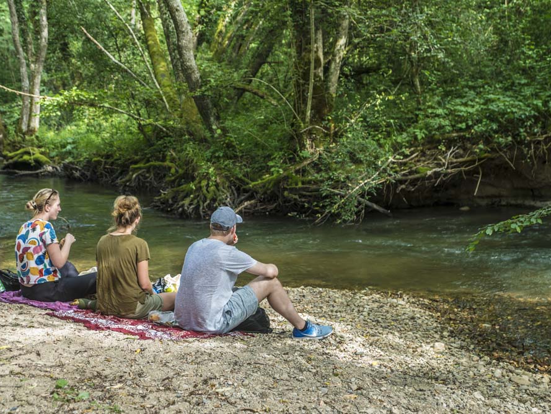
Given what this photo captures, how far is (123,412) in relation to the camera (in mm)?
3561

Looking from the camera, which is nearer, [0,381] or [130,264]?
[0,381]

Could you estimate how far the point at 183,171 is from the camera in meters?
15.3

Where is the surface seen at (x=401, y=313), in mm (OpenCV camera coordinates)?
(1556, 1312, 7084)

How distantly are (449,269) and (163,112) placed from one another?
32.8 feet

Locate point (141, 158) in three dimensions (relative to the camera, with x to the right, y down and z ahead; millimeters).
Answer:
(-4282, -1540, 18480)

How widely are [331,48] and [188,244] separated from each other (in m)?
6.40

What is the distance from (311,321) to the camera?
6.51 metres

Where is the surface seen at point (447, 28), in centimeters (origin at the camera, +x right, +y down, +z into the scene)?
(410, -425, 1368)

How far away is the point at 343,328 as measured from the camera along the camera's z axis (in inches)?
249

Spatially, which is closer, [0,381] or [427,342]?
[0,381]

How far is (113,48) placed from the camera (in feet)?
69.4

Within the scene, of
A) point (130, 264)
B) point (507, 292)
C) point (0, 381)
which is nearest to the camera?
point (0, 381)

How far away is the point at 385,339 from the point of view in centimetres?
604

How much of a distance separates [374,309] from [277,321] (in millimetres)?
1472

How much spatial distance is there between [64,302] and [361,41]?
1049cm

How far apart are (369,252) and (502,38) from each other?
784 cm

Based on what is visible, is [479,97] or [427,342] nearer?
[427,342]

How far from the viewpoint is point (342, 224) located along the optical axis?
13211 millimetres

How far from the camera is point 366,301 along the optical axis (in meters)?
7.63

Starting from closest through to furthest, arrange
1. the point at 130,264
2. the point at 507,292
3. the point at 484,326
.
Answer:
the point at 130,264, the point at 484,326, the point at 507,292

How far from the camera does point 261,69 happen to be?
18.7m

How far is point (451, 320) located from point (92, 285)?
163 inches
